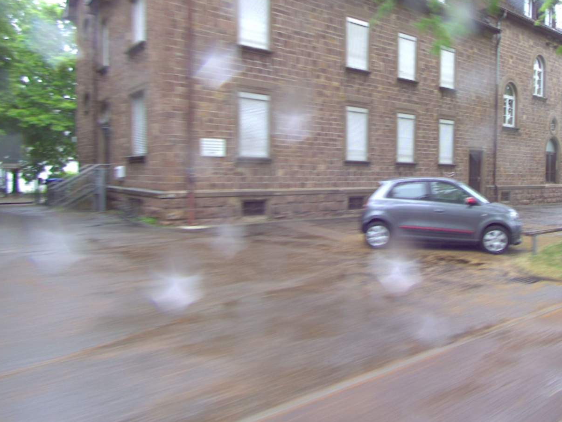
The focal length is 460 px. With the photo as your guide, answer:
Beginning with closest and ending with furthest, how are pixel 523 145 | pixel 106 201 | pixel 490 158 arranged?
pixel 106 201 → pixel 490 158 → pixel 523 145

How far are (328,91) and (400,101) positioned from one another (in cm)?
366

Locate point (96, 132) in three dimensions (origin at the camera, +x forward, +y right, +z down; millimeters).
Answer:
(19272, -7191, -2992)

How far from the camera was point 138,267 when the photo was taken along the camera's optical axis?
776cm

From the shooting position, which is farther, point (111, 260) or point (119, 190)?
point (119, 190)

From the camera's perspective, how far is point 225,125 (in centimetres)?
1392

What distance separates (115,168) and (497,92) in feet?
57.5

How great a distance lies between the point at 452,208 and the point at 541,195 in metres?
18.6

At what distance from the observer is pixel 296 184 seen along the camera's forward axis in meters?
15.5

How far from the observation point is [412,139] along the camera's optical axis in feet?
60.5

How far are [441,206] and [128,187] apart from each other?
10.2 metres

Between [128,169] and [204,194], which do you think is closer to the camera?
[204,194]

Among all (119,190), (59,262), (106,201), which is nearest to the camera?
(59,262)

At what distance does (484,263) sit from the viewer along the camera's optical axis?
26.8ft

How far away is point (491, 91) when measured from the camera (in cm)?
2132

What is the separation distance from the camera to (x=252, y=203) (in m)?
14.8

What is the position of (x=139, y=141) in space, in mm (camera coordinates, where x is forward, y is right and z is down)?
(15383, -4452, -2146)

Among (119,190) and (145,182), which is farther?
(119,190)

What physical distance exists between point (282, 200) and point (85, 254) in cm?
729

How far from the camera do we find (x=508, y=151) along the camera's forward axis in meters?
22.5

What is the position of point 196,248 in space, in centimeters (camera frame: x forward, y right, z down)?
(958, -165, 72)

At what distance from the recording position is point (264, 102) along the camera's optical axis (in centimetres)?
1462

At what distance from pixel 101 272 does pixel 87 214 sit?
9.47m
